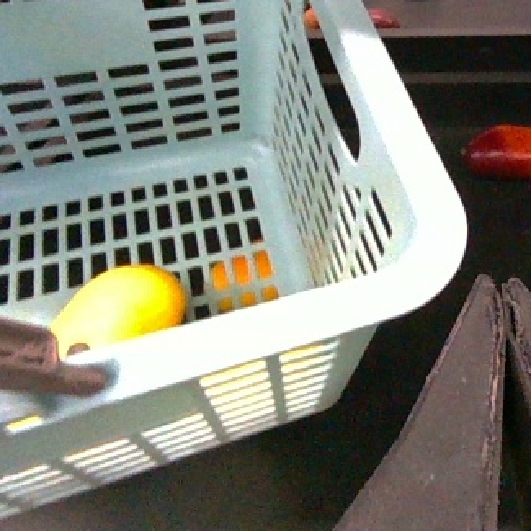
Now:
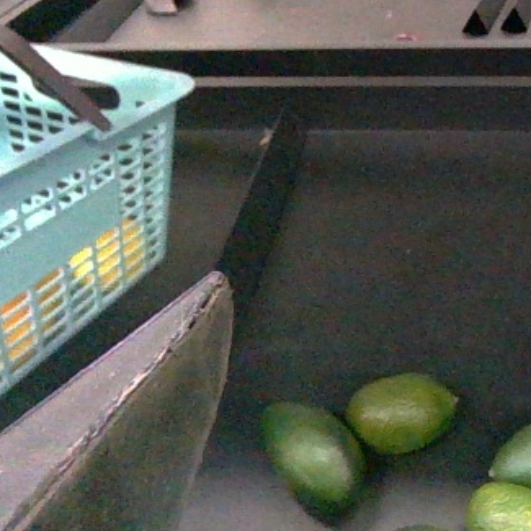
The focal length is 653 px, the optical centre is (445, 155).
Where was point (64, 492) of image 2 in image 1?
on the gripper
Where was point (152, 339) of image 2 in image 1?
on the gripper
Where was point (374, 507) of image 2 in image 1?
out of view
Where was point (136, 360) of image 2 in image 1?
on the gripper
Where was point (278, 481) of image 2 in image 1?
out of view
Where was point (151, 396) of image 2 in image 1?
on the gripper
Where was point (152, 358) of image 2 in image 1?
on the gripper
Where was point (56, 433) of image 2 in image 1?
on the gripper
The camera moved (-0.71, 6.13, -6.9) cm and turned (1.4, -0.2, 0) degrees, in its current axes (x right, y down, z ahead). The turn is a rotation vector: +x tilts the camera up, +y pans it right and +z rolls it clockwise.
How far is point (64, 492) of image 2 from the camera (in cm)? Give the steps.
In image 1: it moves with the camera, so can't triangulate
Depth by eye ≈ 6.2 cm
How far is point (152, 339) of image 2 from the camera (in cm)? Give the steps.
In image 1: it moves with the camera, so can't triangulate
Depth by eye ≈ 8.0 cm
